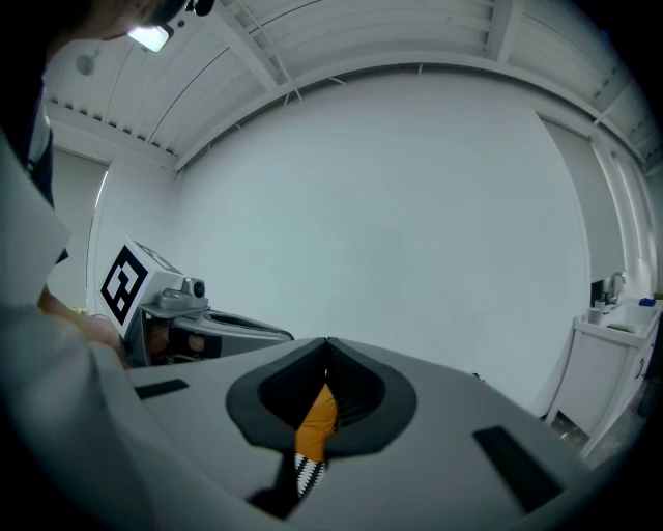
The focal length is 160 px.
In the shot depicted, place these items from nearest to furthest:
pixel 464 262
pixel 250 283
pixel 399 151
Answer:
pixel 464 262
pixel 399 151
pixel 250 283

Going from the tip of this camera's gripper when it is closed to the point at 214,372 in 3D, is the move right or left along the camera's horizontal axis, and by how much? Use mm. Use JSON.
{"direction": "left", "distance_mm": 39}

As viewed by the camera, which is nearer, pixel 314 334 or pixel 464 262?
pixel 464 262

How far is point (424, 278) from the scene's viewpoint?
0.644 metres

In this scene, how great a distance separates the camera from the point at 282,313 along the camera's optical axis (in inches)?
33.70

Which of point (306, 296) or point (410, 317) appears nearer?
point (410, 317)

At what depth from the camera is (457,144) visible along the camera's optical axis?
604 mm

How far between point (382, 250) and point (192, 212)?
1.934 metres

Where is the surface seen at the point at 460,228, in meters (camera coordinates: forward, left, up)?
(0.599, -0.613, 0.159)

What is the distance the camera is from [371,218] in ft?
2.457

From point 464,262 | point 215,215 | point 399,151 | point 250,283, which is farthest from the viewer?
point 215,215

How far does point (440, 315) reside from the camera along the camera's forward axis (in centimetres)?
60.2

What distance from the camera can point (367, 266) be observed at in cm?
73.4

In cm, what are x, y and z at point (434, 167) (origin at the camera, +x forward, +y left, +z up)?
(65.2, -54.7, 49.7)

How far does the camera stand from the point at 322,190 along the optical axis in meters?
0.854

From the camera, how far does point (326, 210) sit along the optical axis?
0.832 meters

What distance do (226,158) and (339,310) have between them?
1.798 metres

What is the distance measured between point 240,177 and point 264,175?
0.956 ft

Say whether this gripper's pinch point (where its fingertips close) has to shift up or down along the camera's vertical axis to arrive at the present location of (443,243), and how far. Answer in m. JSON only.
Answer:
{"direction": "up", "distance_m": 0.142}

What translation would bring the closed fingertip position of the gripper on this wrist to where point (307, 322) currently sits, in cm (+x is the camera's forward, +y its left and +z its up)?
(69.8, 11.5, -26.7)

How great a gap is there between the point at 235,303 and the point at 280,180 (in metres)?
0.902

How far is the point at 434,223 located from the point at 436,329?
49.2 centimetres

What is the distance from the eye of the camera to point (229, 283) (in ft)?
3.329

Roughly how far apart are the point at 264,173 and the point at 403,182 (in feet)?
3.147

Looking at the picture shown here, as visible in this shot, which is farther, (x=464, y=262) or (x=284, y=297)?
(x=284, y=297)

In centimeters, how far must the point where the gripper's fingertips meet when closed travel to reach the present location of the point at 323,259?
70.6

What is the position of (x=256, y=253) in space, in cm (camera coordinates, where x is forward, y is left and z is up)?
(95.9, 47.8, 5.8)
